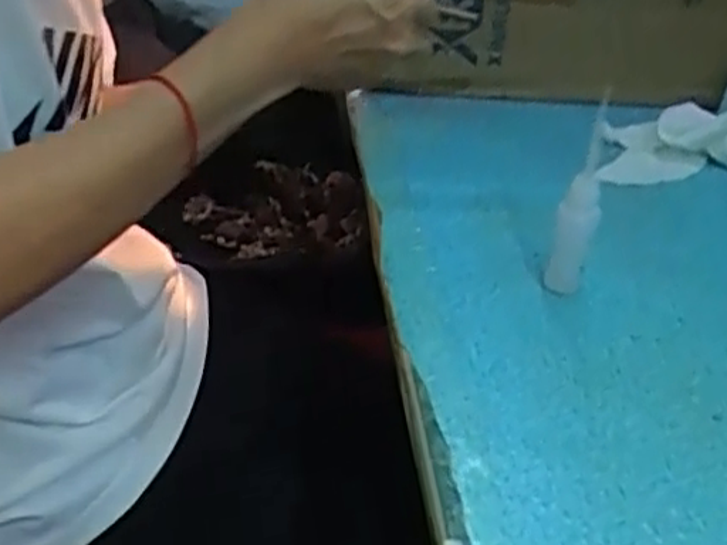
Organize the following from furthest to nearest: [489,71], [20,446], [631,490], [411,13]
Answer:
[489,71] → [20,446] → [411,13] → [631,490]

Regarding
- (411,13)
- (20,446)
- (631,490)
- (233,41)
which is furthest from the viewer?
(20,446)

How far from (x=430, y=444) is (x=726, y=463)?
0.128 metres

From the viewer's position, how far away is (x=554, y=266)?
496 mm

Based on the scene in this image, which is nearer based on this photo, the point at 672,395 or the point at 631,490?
the point at 631,490

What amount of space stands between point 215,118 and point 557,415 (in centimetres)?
20.8

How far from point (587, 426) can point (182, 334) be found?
1.031 ft

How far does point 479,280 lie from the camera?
50.3 cm

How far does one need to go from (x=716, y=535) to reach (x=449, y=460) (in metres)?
0.109

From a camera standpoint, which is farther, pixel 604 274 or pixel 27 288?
pixel 604 274

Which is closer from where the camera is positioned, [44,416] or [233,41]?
[233,41]

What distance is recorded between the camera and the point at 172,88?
410mm

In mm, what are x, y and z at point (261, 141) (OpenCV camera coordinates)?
(-115, -148, 1031)

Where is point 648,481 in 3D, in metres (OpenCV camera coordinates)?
(0.119, 0.088, 0.380)

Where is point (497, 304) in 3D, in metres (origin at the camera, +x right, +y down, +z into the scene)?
(0.072, 0.017, 0.487)

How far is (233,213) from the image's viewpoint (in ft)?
3.534

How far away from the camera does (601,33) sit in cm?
70.1

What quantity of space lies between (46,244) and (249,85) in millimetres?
116

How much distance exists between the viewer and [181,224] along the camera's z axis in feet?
3.606

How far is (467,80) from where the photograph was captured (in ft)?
2.335

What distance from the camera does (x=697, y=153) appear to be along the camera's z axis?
0.644m

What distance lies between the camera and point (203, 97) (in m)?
0.412

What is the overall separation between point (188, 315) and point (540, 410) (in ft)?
1.005
